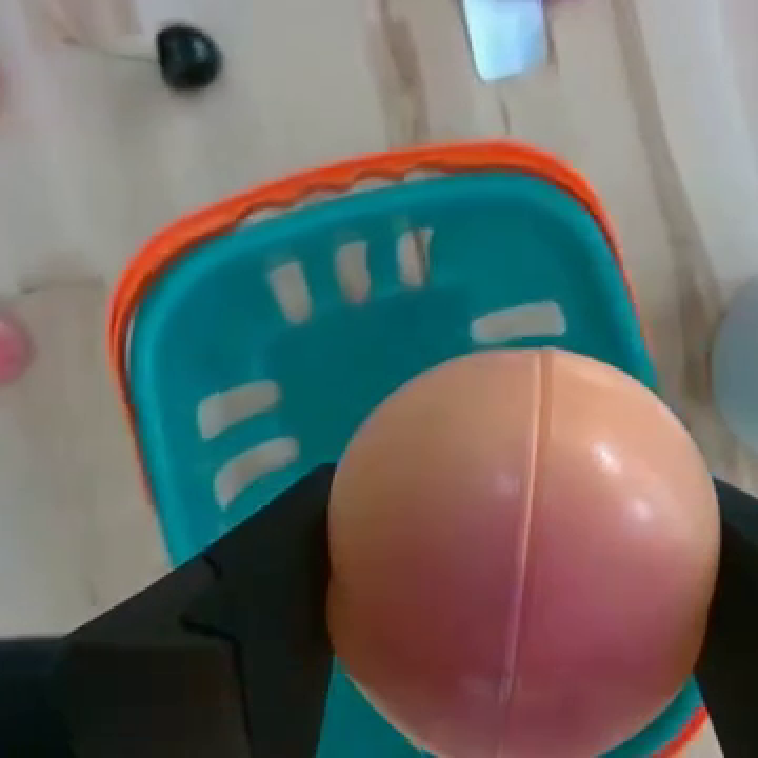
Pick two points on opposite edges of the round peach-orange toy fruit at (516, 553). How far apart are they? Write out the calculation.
Real size ≈ 4.7 cm
Edge pixels: (329, 553), (719, 553)
Apparent size = 719 - 329 = 390 px
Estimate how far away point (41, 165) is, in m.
0.282
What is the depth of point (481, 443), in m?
0.078
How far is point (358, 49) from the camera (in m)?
0.302
